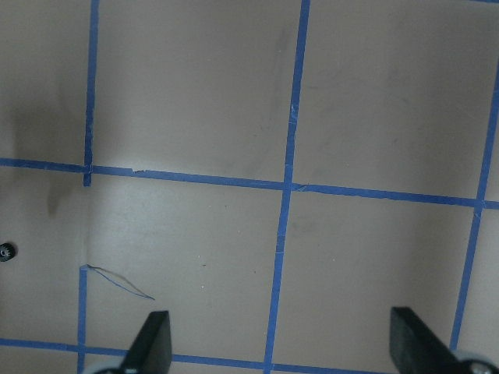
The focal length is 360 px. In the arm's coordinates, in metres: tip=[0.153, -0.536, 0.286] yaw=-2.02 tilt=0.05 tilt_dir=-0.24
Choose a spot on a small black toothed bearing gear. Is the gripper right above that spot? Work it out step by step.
Small black toothed bearing gear: at (8, 249)
Where the gripper would land: (263, 218)
Offset right in the picture ≈ -0.320 m
Offset up in the picture ≈ -0.032 m
Picture right, in the arm's axes = (cos(yaw), sin(yaw)) = (cos(-2.02), sin(-2.02)) = (-0.434, -0.901)
Picture up, in the arm's axes = (-sin(yaw), cos(yaw)) = (0.901, -0.434)
Move = offset right · picture right + offset up · picture up = -0.320 · (-0.434, -0.901) + (-0.032) · (0.901, -0.434) = (0.110, 0.302) m
Target = tip + move = (0.153, -0.536) + (0.110, 0.302) = (0.263, -0.234) m
Distance to move = √(0.110² + 0.302²) = 0.321 m
Lined up (within 0.02 m)? 0.321 ≥ 0.02, so no
